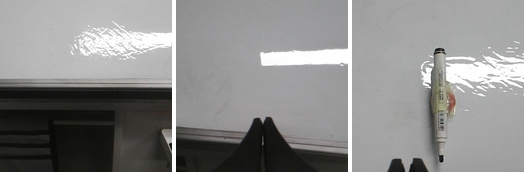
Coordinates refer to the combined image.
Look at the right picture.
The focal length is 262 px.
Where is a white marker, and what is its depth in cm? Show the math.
Pixel: (440, 105)
Opposite edges: (437, 48), (442, 162)
Size in the image = sqrt((442 - 437)^2 + (162 - 48)^2) = 114 px
Real size ≈ 13.5 cm
Distance = focal length * real size / size in the image = 262 * 13.5 / 114 = 31.0 cm
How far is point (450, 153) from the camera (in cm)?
30.6
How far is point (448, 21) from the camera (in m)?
0.371
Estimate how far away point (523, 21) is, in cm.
37.1
